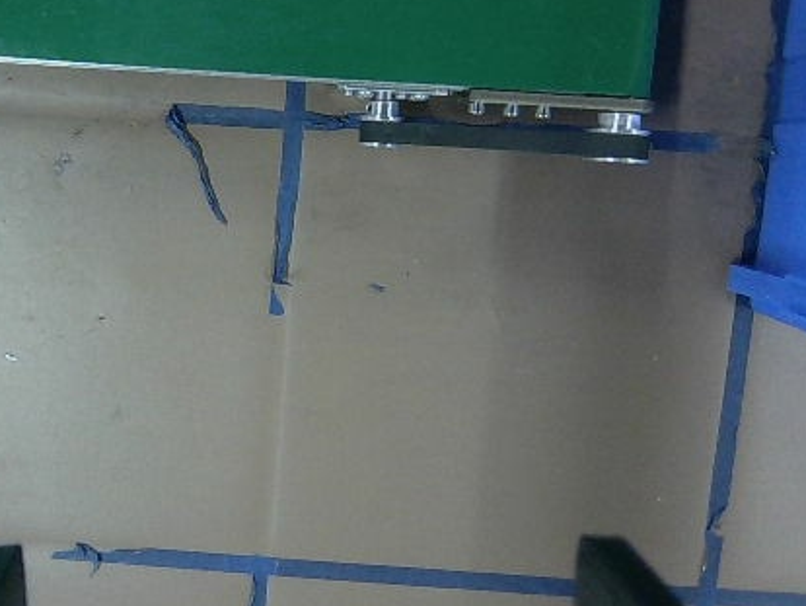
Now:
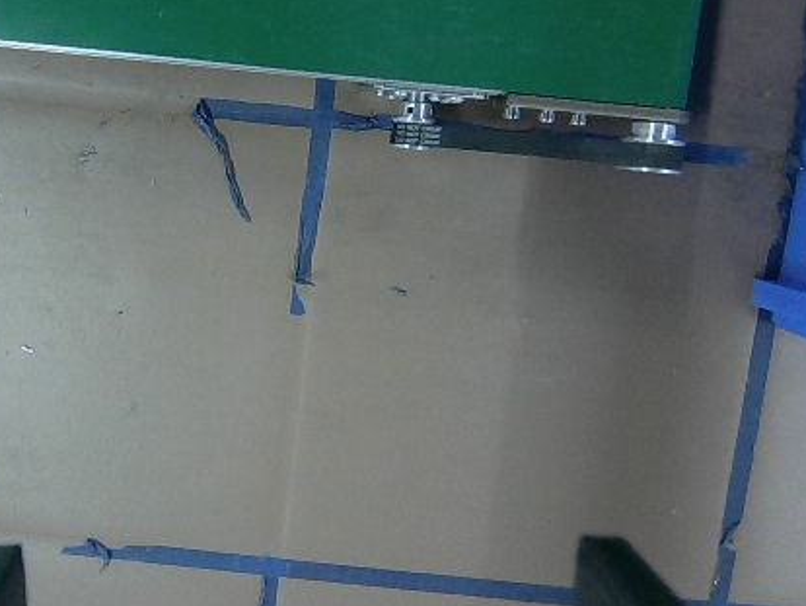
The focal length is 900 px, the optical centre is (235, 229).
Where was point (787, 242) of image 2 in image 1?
[762, 227]
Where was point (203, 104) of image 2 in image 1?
[175, 109]
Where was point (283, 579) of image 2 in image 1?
[272, 578]
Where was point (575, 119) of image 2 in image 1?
[540, 112]
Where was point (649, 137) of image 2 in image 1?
[614, 127]
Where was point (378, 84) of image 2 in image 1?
[343, 85]
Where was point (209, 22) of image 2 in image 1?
[173, 29]
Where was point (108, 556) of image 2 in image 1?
[98, 559]
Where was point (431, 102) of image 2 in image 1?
[398, 100]
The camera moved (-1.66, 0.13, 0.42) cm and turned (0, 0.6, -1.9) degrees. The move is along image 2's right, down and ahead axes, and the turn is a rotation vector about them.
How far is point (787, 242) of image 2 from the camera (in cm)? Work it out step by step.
Match in image 1: (762, 227)
Lens distortion: small
Without the rotation = (762, 227) rotated by (0, -0.6, 1.9) degrees = (749, 244)
Disparity in x = 749 - 787 = -38 px
Pixels from centre = 749 - 235 = 514 px
Depth = (focal length * move right - pixels from centre * move ahead) / disparity = (900 * (-1.66) - 514 * 0.42) / (-38) = (-1494 - 215.88) / (-38) = -1709.88 / (-38) = 45.0 cm
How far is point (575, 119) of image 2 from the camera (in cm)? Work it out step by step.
Match in image 1: (540, 112)
Lens distortion: small
Without the rotation = (540, 112) rotated by (0, -0.6, 1.9) degrees = (533, 122)
Disparity in x = 533 - 575 = -42 px
Pixels from centre = 533 - 235 = 298 px
Depth = (focal length * move right - pixels from centre * move ahead) / disparity = (900 * (-1.66) - 298 * 0.42) / (-42) = (-1494 - 125.16) / (-42) = -1619.16 / (-42) = 38.6 cm
